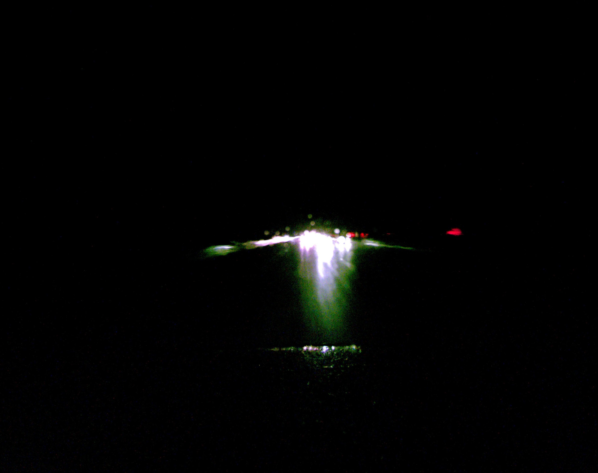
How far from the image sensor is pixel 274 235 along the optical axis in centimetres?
4639

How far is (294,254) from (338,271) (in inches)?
377

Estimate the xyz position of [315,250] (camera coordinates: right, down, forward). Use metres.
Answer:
(1.63, 1.27, 22.82)

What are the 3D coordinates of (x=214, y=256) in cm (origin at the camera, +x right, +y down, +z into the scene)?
(-530, 107, 1300)

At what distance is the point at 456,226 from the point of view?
52.9 metres

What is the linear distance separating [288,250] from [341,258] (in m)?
10.6

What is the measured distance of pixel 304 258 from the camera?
1547 cm

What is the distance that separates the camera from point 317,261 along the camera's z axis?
1330 centimetres

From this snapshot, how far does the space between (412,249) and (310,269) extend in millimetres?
14335

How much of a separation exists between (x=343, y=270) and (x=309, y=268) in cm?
174

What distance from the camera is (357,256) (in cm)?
1571

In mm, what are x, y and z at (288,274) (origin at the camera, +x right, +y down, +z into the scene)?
(-541, 1588, 9290)

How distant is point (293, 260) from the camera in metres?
14.7

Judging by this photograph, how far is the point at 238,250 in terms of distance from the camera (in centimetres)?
1789

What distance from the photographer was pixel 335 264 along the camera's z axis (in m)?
12.0

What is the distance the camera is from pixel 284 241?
5170 centimetres
